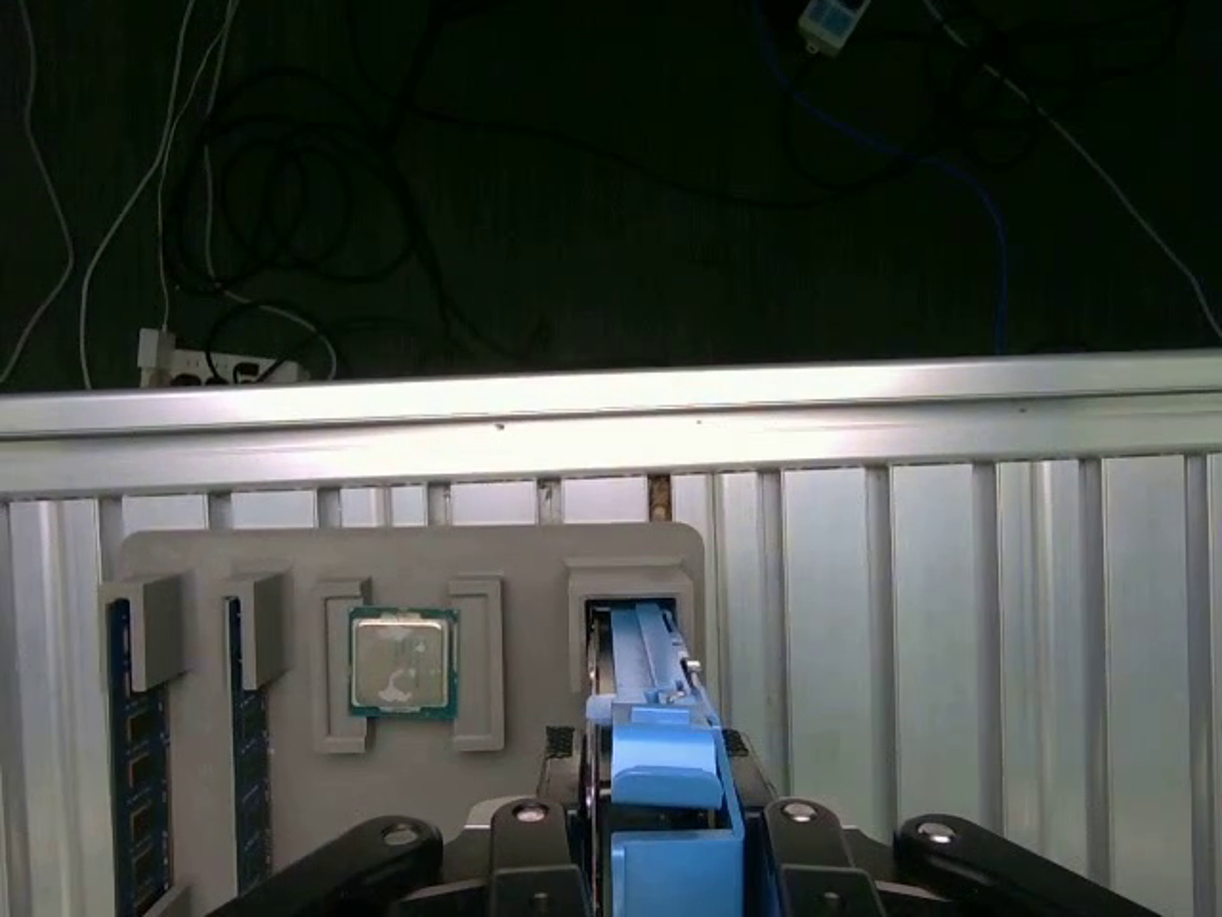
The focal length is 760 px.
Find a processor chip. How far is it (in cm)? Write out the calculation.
Pixel: (403, 661)
Edge pixels: (347, 661), (454, 663)
Apparent size = √((454 − 347)² + (663 − 661)²) = 107 px
Physical size ≈ 3.6 cm
Distance from the camera = focal length × physical size / apparent size = 760 × 3.6 / 107 = 25.6 cm
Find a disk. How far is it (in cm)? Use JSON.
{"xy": [644, 673], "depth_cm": 16.9}
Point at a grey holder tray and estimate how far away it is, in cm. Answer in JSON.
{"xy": [518, 575], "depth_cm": 26.5}
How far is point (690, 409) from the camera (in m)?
0.27
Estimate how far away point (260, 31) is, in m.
1.09
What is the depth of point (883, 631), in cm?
27.6
